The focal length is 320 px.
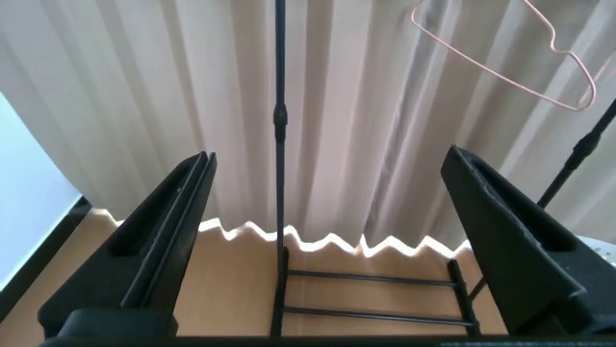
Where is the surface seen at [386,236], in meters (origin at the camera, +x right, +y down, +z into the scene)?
(0.379, 0.294, 1.459)

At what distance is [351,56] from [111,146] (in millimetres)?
973

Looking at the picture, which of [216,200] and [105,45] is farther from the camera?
[216,200]

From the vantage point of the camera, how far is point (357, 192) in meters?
1.25

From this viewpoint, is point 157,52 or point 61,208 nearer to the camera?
point 157,52

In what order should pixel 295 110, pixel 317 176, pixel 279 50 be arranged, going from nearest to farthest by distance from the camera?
pixel 279 50 → pixel 295 110 → pixel 317 176

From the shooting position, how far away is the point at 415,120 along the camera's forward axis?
3.333 feet

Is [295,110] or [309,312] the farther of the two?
[309,312]

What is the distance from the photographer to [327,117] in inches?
40.26

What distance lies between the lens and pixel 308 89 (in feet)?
3.21

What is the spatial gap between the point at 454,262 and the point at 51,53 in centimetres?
170.9

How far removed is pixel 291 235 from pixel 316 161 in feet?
1.73

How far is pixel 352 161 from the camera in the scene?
1178mm

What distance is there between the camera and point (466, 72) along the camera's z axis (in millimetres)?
902

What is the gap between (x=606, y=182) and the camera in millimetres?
1115

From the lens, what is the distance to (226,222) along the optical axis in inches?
57.72

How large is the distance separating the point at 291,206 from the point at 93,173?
846mm

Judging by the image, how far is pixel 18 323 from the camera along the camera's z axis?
115.5 centimetres

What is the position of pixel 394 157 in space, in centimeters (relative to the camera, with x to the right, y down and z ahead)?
(31.6, -5.6, 111.1)

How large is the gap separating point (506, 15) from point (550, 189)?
46.5 centimetres

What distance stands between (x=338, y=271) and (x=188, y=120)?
0.88 meters

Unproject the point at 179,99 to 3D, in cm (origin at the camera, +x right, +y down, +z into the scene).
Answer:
(-41.5, -24.3, 103.9)

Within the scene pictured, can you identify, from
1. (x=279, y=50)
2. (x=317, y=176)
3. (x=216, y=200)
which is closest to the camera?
(x=279, y=50)
